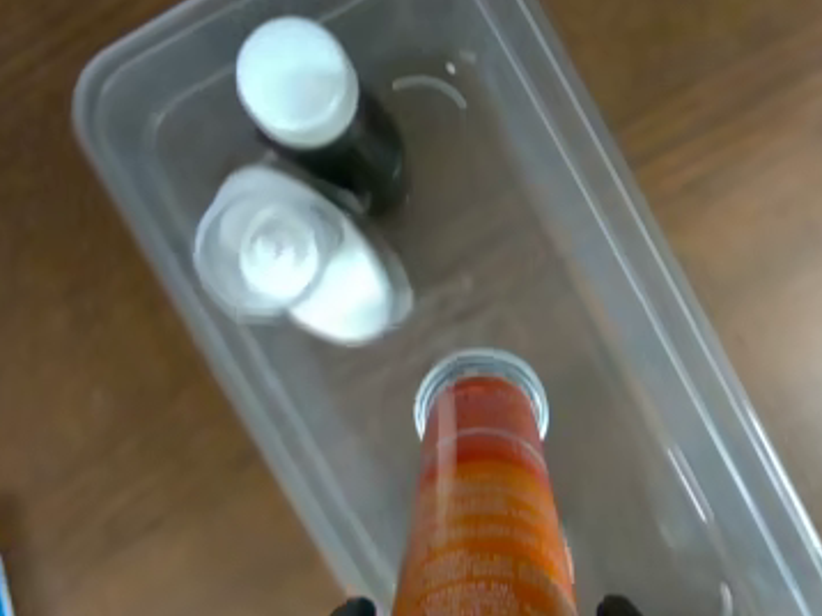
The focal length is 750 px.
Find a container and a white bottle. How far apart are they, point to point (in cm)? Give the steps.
Container: at (522, 233), depth: about 31.8 cm
White bottle: at (288, 260), depth: about 19.8 cm
Difference across the image: about 7.3 cm
Depth difference = 31.8 - 19.8 = 12.0 cm
Distance = sqrt(difference across the image^2 + depth difference^2) = sqrt(7.3^2 + 12.0^2) = 14.0 cm
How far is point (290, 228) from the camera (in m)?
0.197
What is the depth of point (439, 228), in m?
0.316
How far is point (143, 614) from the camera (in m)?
0.320
